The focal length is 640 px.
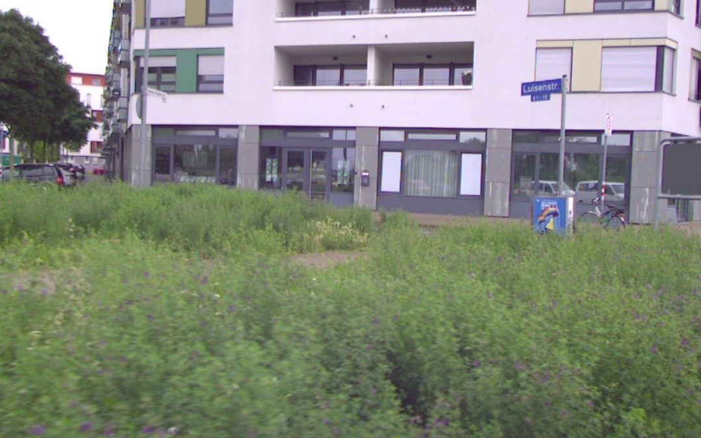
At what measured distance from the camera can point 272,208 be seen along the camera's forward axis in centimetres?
1288

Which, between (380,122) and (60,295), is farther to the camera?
(380,122)

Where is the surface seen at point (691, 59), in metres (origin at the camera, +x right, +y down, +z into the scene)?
(12.75, -5.80, 25.22)

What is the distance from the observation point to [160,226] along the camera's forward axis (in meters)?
10.2

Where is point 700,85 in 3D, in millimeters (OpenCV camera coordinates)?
(15547, -5787, 30066)

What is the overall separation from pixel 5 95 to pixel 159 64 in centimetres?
659

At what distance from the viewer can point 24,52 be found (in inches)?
1054

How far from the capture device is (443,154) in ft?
85.1

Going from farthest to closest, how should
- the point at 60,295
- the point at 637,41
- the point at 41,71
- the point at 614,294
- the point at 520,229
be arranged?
the point at 41,71 > the point at 637,41 > the point at 520,229 > the point at 614,294 > the point at 60,295

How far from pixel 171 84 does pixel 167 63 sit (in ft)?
2.99

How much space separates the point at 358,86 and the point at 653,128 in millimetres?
11963

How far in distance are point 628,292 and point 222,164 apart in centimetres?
2971

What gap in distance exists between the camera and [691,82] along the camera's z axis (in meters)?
25.3

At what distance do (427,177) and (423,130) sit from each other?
1.80 meters

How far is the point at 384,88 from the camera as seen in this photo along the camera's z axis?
25731 mm

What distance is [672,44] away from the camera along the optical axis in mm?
23981

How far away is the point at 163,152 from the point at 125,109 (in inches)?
132

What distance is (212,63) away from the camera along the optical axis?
27.3 metres

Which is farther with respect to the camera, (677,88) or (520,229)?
(677,88)

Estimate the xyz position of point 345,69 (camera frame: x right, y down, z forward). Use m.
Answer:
(-0.27, -7.10, 31.55)

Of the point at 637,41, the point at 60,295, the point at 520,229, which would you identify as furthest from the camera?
the point at 637,41

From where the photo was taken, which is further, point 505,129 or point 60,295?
point 505,129

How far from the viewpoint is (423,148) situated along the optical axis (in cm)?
2581
